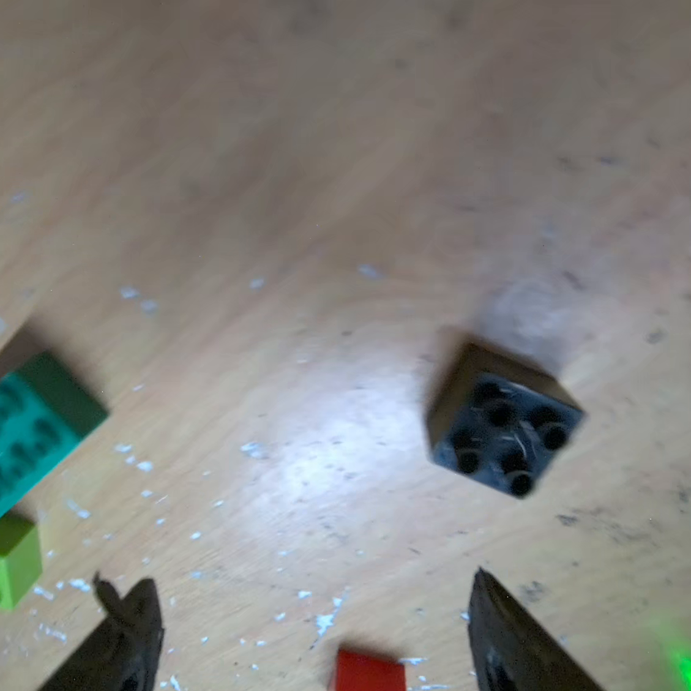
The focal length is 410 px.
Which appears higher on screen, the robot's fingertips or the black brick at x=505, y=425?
The black brick at x=505, y=425.
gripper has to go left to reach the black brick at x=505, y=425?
No.
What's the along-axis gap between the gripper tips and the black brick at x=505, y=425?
Around 33 mm.
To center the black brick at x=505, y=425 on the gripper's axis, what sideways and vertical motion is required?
55 mm right and 23 mm up.
